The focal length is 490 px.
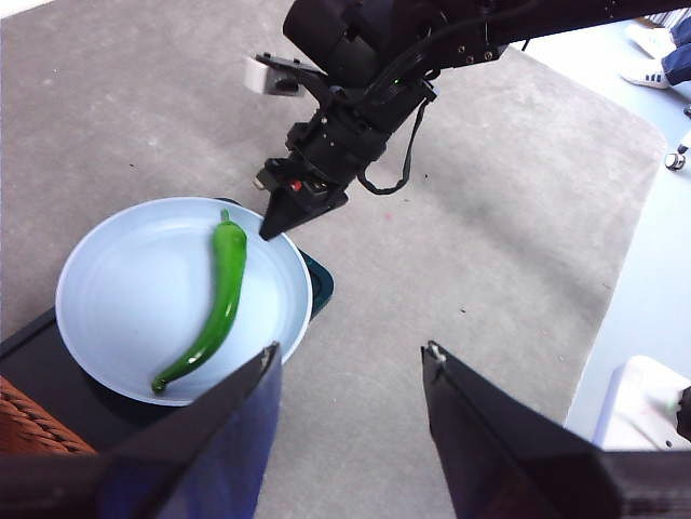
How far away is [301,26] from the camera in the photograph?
0.338m

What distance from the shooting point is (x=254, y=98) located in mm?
605

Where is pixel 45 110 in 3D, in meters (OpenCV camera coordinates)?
(-0.330, -0.160, 0.527)

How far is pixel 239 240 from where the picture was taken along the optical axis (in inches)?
17.65

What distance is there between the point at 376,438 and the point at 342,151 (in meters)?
0.231

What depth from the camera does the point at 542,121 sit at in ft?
2.299

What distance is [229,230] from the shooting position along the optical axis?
45.2 centimetres

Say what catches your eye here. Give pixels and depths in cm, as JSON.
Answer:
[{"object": "wicker basket", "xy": [28, 434], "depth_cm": 30.2}, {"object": "green pepper", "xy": [216, 309], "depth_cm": 41.2}, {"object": "blue plate", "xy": [119, 291], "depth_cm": 41.9}]

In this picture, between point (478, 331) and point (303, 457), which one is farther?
point (478, 331)

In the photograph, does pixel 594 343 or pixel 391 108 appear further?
pixel 594 343

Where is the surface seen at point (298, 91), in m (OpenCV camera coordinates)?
(-0.044, -0.136, 0.395)

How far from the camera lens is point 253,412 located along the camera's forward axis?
4.06 inches

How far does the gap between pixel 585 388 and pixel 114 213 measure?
1.571 feet

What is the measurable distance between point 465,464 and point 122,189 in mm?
478

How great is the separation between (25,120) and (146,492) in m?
0.578

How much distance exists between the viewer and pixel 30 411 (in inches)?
11.98

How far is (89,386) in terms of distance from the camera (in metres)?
0.374

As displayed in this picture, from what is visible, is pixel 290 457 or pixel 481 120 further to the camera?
pixel 481 120
